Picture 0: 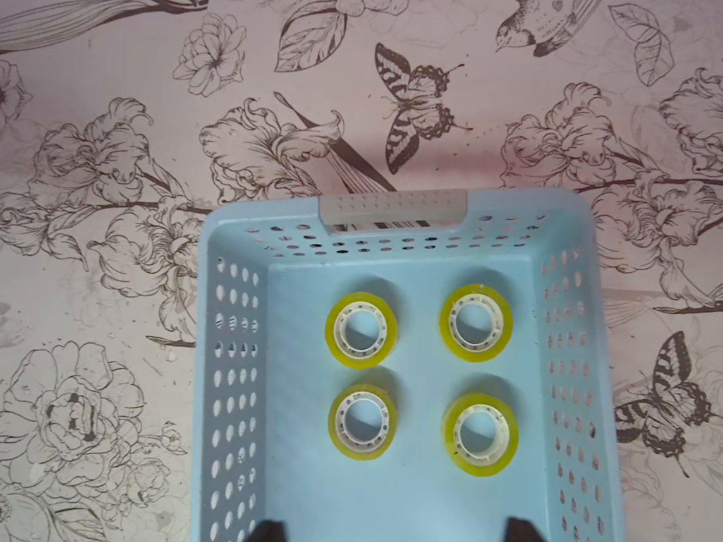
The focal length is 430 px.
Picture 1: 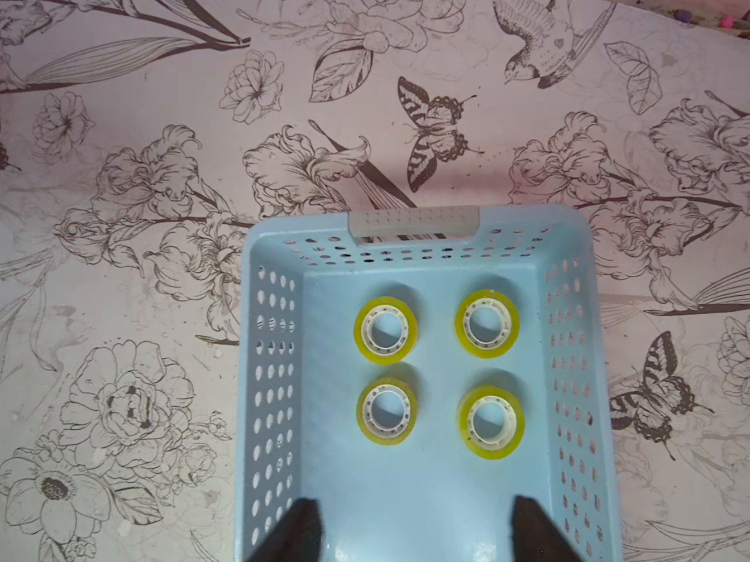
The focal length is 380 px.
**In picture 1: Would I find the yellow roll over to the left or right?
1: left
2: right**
2

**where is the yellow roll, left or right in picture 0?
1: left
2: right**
2

